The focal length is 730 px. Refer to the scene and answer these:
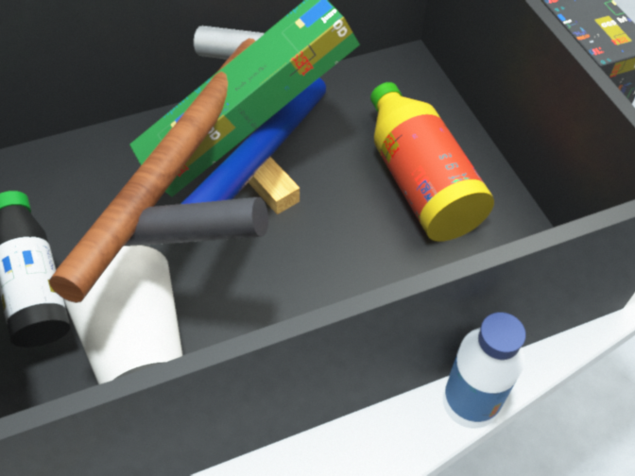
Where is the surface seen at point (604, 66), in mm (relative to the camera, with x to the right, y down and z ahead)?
(238, -142, 597)

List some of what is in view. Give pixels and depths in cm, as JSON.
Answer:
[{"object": "box", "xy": [260, 83], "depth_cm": 58.9}, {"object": "bottle", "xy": [25, 273], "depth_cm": 56.4}, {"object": "hammer", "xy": [226, 185], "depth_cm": 54.0}]

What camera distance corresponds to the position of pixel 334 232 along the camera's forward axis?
2.253 feet

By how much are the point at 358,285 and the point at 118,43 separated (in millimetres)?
324

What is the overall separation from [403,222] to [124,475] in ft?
1.109

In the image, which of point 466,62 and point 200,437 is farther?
point 466,62

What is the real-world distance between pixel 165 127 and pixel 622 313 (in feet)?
1.416

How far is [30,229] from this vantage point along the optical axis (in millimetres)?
588

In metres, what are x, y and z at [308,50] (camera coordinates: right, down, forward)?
(-0.007, -0.152, 0.588)

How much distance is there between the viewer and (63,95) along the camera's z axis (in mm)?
720

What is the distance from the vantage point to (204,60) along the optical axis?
0.751 metres

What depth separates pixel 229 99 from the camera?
59.6 cm

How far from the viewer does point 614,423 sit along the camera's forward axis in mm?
1349

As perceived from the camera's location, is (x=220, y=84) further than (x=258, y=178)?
No

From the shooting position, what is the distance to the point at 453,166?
64.6cm

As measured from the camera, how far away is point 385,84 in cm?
73.2

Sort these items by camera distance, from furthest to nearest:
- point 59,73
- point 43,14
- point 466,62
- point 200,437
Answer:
point 466,62 → point 59,73 → point 43,14 → point 200,437

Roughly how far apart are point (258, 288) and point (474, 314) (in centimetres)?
21.1
